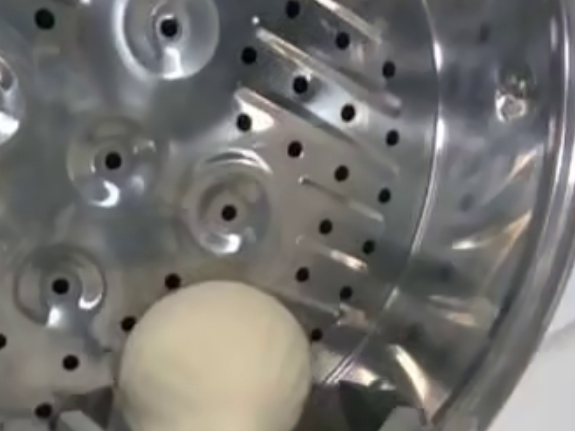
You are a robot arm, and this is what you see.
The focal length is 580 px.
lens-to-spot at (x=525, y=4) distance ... 212 millimeters
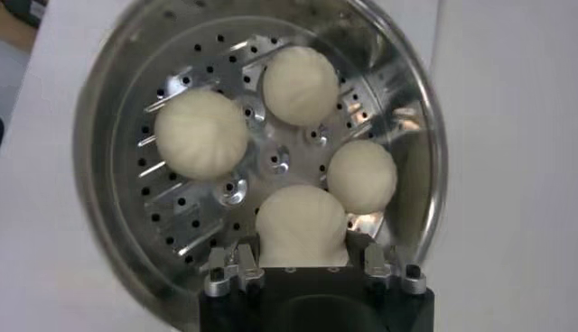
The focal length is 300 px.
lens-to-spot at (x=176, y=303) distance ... 210 millimeters
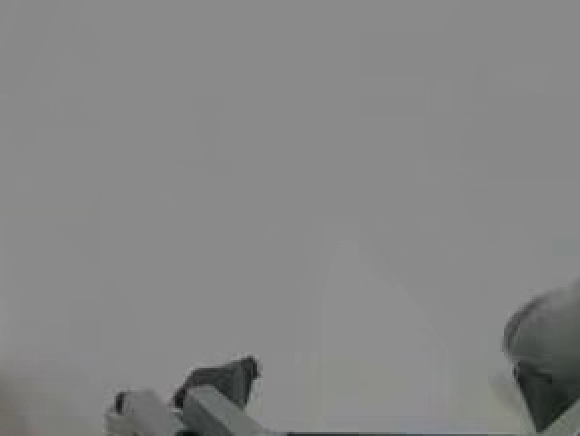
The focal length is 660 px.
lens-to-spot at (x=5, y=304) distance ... 616 millimeters
